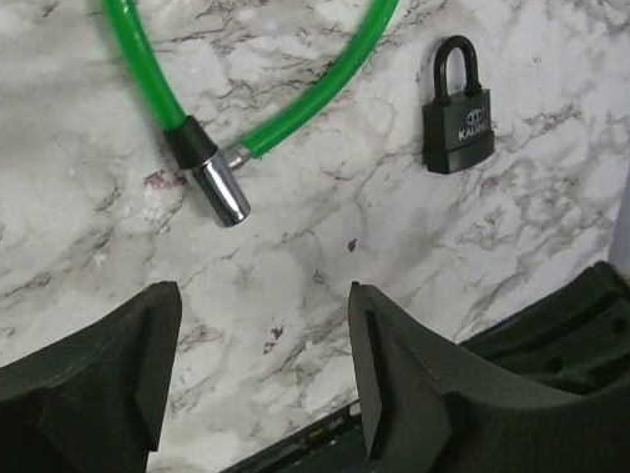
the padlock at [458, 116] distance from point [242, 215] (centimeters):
17.4
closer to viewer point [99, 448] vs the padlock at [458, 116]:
point [99, 448]
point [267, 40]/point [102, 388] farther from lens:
point [267, 40]
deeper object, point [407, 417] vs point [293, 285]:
point [293, 285]
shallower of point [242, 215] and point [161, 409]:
point [161, 409]
